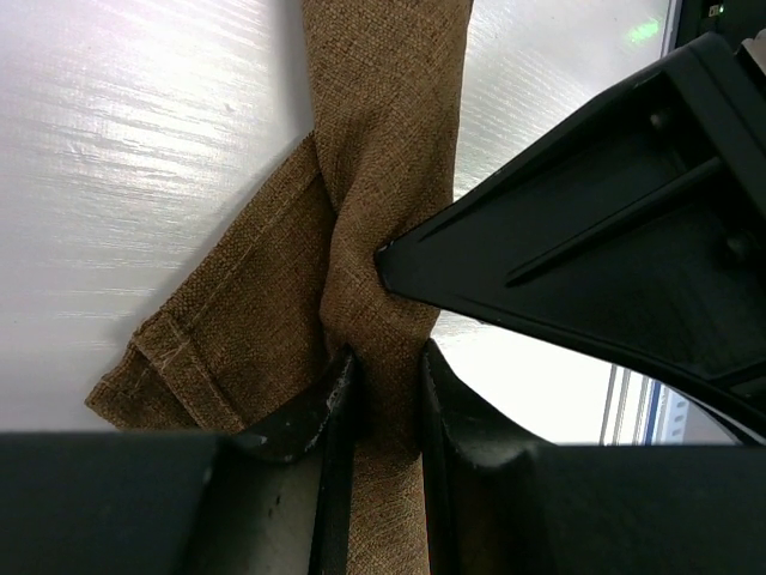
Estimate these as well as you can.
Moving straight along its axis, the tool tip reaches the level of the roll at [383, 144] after 3.1 centimetres.
